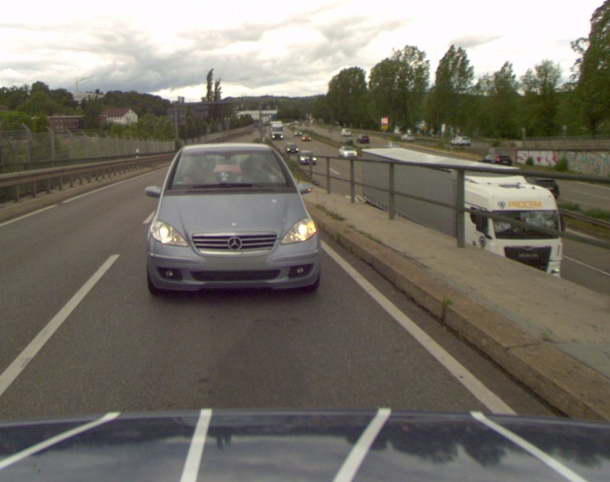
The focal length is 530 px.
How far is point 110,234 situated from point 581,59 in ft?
224

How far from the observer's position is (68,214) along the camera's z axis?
1247 cm

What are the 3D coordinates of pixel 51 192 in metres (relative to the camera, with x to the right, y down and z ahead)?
(-8.23, -1.46, 15.77)

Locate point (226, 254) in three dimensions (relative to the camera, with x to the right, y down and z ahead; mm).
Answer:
(-780, 121, 4941)

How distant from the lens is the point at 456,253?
7.38 meters

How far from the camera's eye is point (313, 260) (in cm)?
526

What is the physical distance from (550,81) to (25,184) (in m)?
85.3

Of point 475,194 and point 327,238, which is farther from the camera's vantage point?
point 475,194

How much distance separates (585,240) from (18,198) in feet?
86.2

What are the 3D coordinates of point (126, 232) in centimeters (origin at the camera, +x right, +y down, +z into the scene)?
(-357, -15, 1002)

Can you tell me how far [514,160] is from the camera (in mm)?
58191

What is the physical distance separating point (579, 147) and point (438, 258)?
55.1 meters

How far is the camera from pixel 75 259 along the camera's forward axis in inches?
296

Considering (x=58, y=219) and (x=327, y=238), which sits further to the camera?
(x=58, y=219)

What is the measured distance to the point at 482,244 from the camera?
21.2 metres

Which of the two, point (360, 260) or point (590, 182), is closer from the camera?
point (360, 260)

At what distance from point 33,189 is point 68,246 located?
8900 millimetres

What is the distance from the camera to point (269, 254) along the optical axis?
5081 mm

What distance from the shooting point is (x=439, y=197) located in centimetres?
2357

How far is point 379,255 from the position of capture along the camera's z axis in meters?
7.33

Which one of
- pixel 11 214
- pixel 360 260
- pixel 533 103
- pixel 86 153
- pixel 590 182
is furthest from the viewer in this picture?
pixel 533 103

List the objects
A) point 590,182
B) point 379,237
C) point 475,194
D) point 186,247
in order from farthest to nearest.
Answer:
point 590,182, point 475,194, point 379,237, point 186,247

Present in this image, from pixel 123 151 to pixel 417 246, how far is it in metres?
27.7
